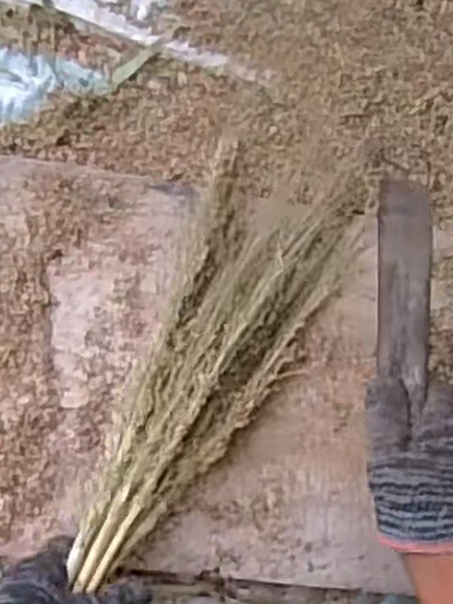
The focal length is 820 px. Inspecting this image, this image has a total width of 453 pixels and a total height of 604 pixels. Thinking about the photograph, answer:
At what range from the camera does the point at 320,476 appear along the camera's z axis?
0.659m

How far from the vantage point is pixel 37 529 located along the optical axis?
25.59 inches

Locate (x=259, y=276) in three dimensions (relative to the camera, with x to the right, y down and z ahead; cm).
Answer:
(2.6, -1.9, 63.0)

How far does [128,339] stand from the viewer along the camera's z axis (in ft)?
2.164

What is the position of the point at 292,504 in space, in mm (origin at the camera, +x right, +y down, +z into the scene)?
(54, 162, 656)

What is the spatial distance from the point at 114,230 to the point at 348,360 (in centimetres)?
21.2

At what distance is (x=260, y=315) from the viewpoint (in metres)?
0.627

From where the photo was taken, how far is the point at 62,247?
664 mm

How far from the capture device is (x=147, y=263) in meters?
0.666

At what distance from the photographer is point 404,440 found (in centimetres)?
50.5

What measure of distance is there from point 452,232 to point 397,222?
16.3 centimetres

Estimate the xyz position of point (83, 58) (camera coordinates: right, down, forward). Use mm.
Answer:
(-115, -202, 718)

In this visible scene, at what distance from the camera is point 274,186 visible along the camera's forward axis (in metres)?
0.682

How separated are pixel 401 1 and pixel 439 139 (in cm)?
13.0

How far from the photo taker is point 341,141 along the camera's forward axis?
69.9 cm
